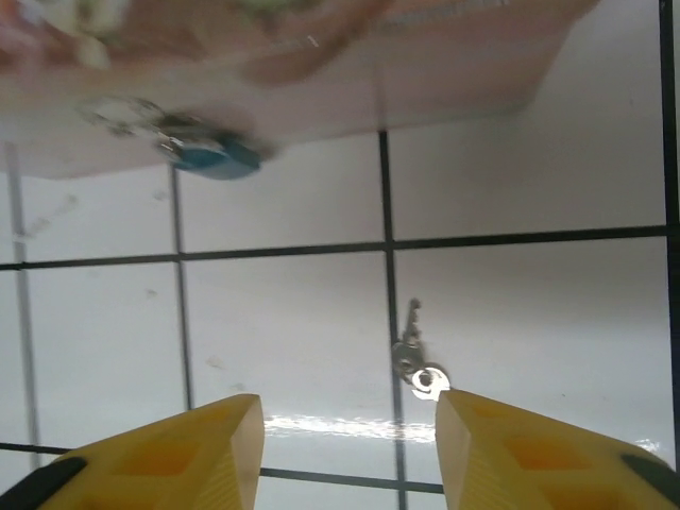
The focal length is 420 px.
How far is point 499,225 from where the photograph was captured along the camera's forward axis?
0.16m

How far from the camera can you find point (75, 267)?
21.2 centimetres

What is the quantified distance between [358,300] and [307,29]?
0.358ft

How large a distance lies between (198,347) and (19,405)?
4.69 inches

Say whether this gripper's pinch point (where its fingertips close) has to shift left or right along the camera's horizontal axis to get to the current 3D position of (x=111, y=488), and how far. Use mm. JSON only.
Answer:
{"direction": "left", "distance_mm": 34}

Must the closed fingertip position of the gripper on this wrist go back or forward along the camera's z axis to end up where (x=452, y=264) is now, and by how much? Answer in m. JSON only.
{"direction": "forward", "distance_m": 0.071}

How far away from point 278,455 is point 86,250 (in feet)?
0.45

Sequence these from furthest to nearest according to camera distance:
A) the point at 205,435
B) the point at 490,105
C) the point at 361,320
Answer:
the point at 361,320, the point at 490,105, the point at 205,435

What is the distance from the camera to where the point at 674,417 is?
146 mm

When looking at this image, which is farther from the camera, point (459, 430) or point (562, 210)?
point (562, 210)

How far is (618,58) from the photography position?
5.74 inches

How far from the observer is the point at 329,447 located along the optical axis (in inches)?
7.08

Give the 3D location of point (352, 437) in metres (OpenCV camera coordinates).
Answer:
(0.005, 0.075, 0.177)

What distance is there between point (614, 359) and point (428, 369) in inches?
2.62

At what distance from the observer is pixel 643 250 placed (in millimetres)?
146

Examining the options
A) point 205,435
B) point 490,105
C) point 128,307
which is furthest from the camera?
point 128,307

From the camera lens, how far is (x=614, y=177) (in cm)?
14.8

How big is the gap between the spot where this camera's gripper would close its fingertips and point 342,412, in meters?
0.09

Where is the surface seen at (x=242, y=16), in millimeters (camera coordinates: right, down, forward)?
(-21, -54, 92)

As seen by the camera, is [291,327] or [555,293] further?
[291,327]

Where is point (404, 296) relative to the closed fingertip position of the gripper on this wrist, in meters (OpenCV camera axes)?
(0.024, -0.019, 0.076)

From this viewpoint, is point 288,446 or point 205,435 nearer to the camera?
point 205,435

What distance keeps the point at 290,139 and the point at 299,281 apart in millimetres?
59

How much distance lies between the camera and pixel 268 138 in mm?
159

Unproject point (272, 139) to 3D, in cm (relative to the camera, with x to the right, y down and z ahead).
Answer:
(-2.6, -4.6, 16.2)

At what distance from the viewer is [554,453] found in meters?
0.07

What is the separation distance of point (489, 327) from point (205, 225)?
0.425 ft
